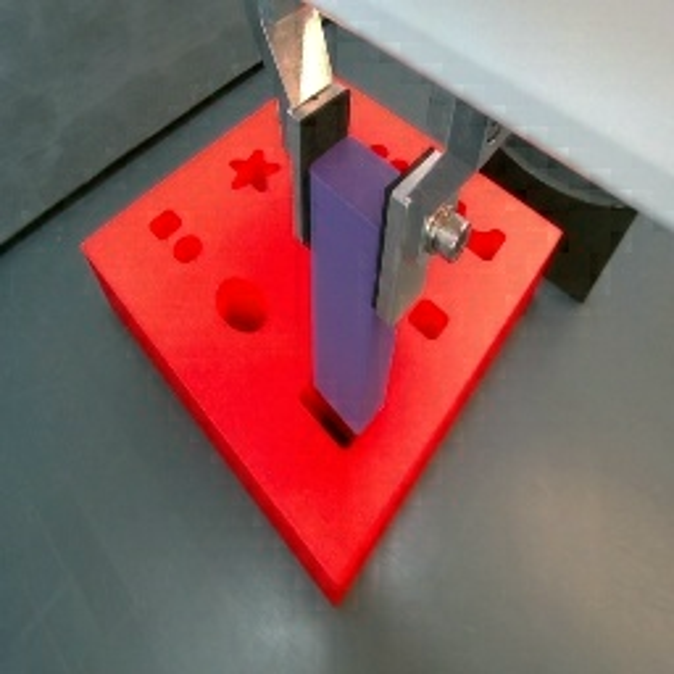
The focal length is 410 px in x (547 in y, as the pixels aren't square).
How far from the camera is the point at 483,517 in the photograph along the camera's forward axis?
0.794ft

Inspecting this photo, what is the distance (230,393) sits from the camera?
22.0 centimetres

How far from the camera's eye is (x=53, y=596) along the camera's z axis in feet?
0.729

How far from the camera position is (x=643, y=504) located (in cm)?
24.6

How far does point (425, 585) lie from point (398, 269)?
0.160 m

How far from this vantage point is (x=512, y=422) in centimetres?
26.8

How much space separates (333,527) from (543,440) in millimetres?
155

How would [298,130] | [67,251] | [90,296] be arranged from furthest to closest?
[67,251], [90,296], [298,130]

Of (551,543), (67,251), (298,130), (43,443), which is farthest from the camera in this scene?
(67,251)

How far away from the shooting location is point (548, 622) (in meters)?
0.218

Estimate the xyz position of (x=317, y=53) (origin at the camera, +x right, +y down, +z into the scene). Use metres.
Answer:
(-0.004, -0.068, 0.130)

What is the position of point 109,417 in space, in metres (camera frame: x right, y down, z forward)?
(-0.144, 0.038, 0.268)

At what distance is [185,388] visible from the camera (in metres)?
0.223

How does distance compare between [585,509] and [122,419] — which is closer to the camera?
[585,509]

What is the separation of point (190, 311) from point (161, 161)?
0.193 metres

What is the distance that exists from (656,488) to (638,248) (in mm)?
162

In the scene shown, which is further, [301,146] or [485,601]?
[485,601]

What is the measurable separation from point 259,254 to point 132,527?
144 millimetres

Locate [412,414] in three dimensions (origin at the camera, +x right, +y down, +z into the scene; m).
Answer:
(0.043, 0.029, 0.215)

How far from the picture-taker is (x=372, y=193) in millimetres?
129

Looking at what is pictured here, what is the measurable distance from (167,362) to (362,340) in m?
0.126

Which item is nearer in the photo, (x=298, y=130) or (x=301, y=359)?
(x=298, y=130)

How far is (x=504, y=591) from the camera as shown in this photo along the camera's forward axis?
0.224m
